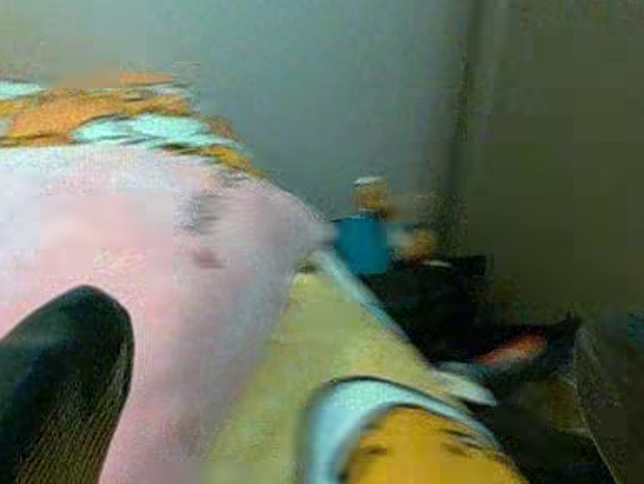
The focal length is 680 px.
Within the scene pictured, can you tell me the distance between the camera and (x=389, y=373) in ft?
1.384

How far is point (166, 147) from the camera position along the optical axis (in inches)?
31.66

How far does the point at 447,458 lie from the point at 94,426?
11.85 inches

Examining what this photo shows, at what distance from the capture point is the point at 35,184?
0.328 m

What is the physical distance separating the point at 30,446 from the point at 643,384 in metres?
0.073

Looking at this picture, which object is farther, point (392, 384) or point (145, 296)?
point (392, 384)

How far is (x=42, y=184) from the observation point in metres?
0.329

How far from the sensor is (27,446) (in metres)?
0.064

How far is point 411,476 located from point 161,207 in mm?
182

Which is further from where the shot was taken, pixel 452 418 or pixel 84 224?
pixel 452 418

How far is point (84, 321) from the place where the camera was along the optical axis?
3.47 inches

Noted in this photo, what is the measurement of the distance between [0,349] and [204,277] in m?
0.205

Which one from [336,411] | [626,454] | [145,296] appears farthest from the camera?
[336,411]

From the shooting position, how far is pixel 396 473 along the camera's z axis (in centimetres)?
33.2

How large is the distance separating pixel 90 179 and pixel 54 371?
28.6 cm

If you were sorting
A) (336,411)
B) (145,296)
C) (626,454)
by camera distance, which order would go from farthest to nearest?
(336,411)
(145,296)
(626,454)

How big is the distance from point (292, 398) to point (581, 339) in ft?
0.943

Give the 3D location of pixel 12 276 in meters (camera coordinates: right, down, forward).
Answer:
(-0.119, 0.014, 0.253)

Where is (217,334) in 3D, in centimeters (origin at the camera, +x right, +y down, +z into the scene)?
(-4.2, 3.7, 26.4)

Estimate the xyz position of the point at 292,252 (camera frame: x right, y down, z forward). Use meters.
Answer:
(-0.017, 0.007, 0.381)

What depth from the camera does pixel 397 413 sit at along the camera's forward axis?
0.377 meters

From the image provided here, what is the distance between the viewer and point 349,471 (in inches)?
12.95
